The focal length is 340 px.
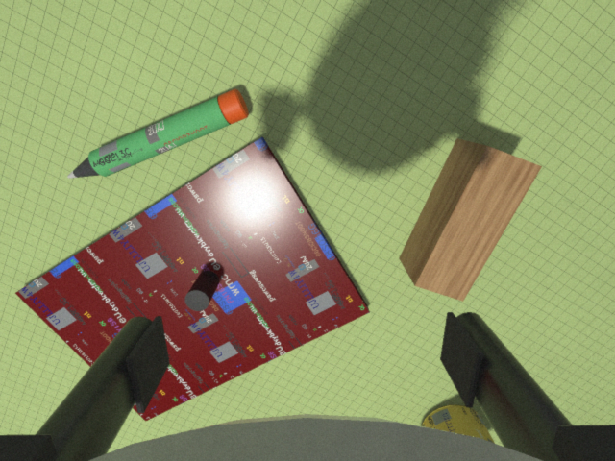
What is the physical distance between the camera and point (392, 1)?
0.193m

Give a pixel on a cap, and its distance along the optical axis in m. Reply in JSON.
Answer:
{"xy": [202, 291], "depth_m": 0.218}

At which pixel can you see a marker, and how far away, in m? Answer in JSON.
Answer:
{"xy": [164, 135], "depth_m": 0.203}

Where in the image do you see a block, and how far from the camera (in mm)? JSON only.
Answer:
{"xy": [465, 217], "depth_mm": 196}

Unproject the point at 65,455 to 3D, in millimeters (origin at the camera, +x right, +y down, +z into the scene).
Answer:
(-42, 39, 60)

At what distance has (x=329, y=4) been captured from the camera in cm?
19.4

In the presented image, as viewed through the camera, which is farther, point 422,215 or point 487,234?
point 422,215

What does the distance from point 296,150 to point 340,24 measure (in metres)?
0.076

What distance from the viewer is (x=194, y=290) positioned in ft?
0.711

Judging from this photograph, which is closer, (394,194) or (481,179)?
(481,179)

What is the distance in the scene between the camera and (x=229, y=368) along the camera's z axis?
27.3 centimetres

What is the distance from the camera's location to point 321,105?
213mm

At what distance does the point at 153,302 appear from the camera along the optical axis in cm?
25.2

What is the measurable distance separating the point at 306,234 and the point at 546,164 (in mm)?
164

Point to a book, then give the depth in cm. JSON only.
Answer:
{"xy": [191, 237], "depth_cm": 23.4}

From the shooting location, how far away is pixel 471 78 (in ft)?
0.679

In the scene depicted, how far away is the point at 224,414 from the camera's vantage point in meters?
0.303

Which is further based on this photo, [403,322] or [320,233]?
[403,322]

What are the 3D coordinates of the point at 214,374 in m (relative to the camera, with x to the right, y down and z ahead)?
(-0.074, 0.115, 0.275)

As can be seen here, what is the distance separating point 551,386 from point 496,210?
0.198 metres

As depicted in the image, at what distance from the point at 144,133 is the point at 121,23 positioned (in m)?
0.063
